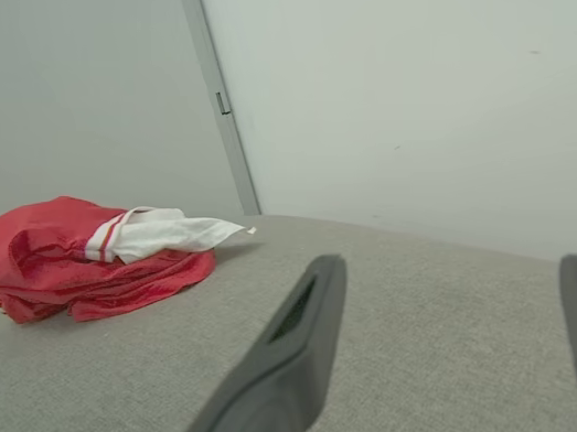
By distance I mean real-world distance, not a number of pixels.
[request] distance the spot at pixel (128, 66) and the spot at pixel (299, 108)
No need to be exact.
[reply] 0.25 meters
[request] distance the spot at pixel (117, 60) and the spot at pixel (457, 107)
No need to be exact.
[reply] 0.50 meters
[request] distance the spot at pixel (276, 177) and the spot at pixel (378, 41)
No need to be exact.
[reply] 0.34 meters
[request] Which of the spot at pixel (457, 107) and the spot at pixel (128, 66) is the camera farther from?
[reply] The spot at pixel (128, 66)
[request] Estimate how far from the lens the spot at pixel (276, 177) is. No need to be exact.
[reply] 0.96 meters
